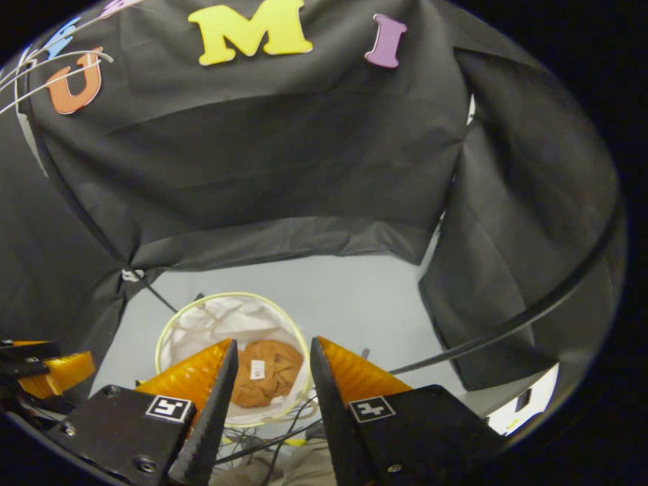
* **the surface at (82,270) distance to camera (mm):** 675
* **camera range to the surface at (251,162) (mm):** 756
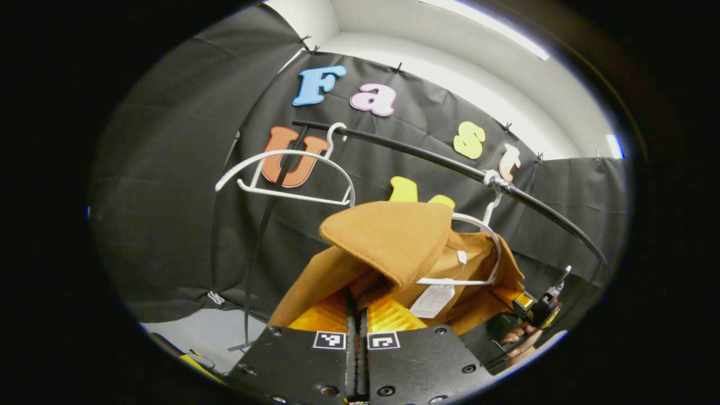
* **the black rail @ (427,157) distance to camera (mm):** 246
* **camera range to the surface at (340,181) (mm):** 753
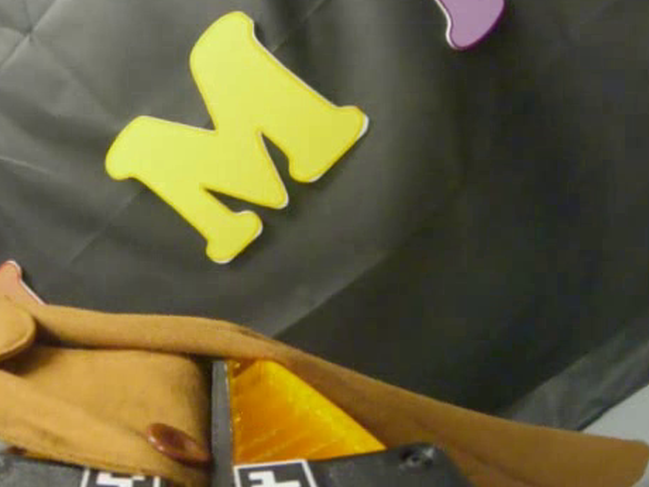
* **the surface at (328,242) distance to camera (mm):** 672
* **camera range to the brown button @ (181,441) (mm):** 86
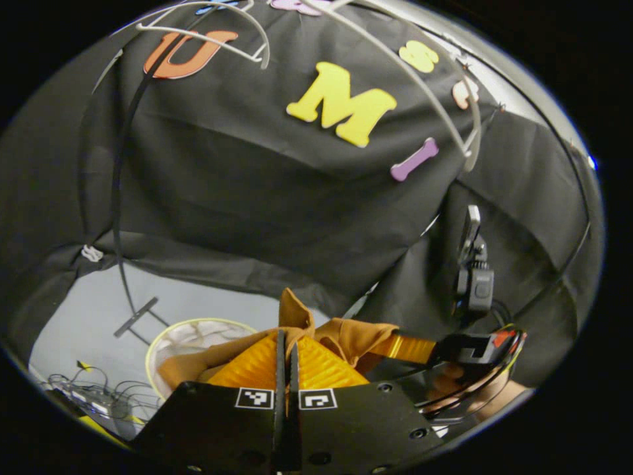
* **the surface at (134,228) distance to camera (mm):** 793
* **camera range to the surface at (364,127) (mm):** 666
